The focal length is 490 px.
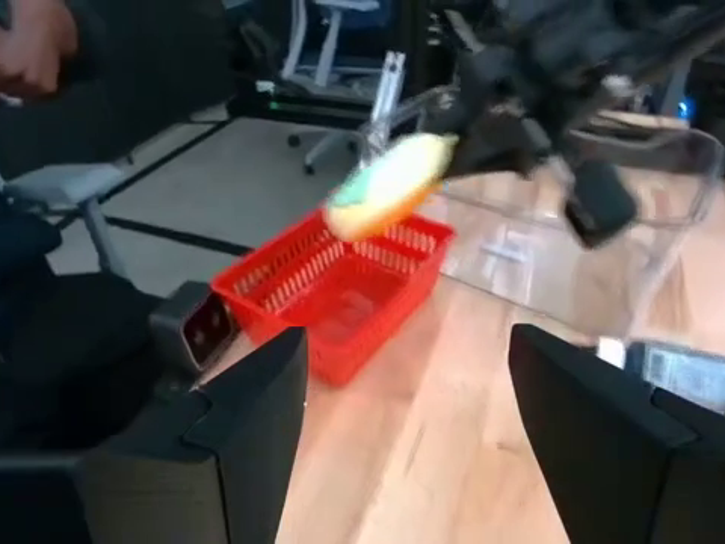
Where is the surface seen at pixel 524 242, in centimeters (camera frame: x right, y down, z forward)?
(15.1, -2.7, 45.5)

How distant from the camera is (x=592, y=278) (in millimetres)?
409

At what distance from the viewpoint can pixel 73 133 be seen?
2.235m

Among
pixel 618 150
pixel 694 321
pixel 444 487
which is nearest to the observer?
pixel 444 487

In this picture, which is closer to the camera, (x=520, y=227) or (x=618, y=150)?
(x=520, y=227)

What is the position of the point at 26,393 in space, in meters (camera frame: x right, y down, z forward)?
(-0.381, 0.138, 0.562)

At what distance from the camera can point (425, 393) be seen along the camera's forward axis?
1.058 ft

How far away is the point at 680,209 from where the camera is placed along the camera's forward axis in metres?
0.492

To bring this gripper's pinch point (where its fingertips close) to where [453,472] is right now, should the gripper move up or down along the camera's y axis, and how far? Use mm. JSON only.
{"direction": "down", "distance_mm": 96}

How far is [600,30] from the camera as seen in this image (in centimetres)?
21.7

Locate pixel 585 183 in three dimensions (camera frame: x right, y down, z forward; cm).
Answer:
(11.2, -4.5, 24.5)

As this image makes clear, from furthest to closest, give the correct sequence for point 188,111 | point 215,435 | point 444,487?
point 188,111, point 444,487, point 215,435

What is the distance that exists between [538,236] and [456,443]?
0.793 feet

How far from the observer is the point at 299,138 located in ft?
8.882

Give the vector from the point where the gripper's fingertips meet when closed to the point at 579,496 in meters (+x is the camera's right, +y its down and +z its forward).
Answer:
(0.022, 0.019, -0.030)

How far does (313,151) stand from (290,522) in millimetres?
2395

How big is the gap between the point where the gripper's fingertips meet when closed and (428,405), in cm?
21.9

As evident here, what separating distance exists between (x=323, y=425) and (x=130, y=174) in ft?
8.014

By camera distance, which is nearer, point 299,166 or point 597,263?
point 597,263

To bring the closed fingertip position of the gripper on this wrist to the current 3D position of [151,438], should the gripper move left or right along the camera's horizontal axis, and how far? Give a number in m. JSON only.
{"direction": "left", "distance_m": 0.038}

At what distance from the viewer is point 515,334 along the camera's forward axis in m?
0.104

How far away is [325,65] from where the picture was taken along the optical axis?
2043mm

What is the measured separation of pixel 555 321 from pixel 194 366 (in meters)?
0.263

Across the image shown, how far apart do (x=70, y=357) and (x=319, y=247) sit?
41.0 centimetres

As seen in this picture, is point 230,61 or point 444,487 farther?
point 230,61

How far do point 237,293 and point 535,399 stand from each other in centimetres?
27.4

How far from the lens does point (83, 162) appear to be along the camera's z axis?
230.8 cm
